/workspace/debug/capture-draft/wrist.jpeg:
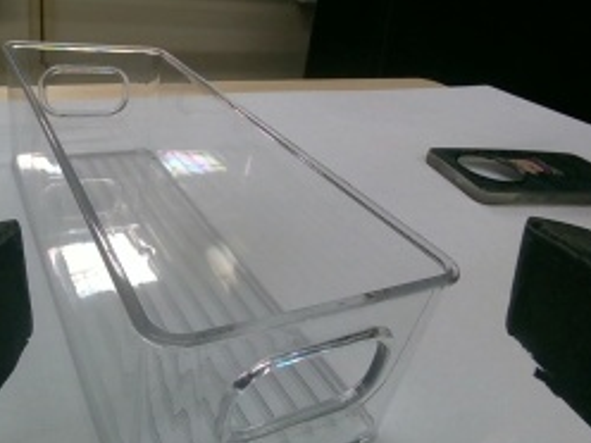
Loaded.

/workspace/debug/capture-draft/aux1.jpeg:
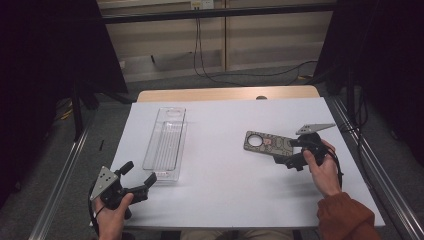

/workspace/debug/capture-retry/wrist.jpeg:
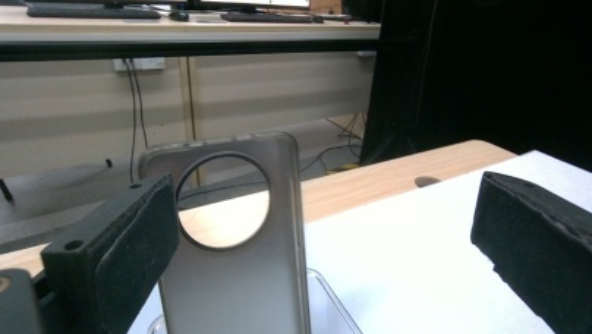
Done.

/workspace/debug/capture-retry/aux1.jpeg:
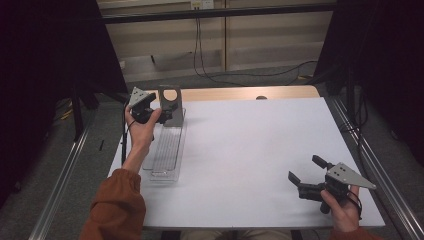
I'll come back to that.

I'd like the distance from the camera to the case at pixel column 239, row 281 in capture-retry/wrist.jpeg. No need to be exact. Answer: 17 cm
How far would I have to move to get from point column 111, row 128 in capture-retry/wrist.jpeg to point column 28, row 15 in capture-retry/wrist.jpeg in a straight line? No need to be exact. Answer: 45 cm
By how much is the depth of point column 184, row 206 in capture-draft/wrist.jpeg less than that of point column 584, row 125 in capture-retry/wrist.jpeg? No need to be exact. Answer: 79 cm
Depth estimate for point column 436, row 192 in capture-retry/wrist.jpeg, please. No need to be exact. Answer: 43 cm
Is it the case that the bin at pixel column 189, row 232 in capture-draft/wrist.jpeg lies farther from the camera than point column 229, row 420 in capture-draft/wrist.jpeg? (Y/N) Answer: Y
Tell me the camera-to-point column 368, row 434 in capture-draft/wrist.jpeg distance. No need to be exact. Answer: 19 cm
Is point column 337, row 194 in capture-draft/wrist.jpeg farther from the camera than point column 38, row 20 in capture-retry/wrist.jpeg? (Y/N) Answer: N
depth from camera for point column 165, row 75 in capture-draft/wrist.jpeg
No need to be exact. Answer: 32 cm
